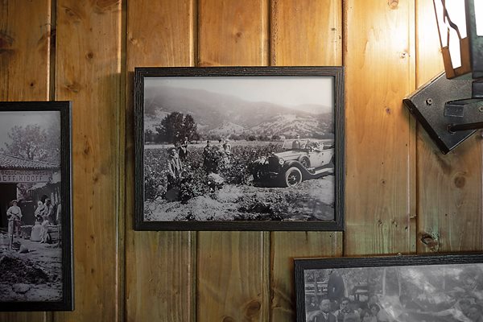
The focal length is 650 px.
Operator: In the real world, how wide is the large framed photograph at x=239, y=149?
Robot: The large framed photograph at x=239, y=149 is roughly 41.0 centimeters across.
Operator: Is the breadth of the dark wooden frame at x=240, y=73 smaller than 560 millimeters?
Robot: Yes
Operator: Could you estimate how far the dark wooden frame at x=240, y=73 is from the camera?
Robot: The dark wooden frame at x=240, y=73 has a depth from the camera of 127.6 centimeters.
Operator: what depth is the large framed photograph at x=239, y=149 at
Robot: The distance from the camera to the large framed photograph at x=239, y=149 is 128.0 centimeters.
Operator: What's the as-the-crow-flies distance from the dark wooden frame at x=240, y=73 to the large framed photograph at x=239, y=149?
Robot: A string stretched from the dark wooden frame at x=240, y=73 to the large framed photograph at x=239, y=149 would measure 14.9 centimeters.
